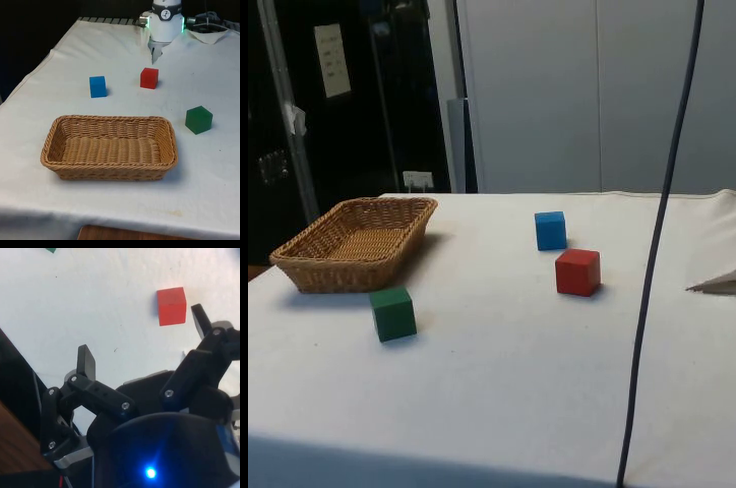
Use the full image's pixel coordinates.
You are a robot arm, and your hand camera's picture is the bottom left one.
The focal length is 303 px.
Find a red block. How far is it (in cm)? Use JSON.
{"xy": [171, 306], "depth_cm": 55.8}
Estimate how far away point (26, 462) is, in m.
1.248
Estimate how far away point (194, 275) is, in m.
0.564
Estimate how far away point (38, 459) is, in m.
1.219
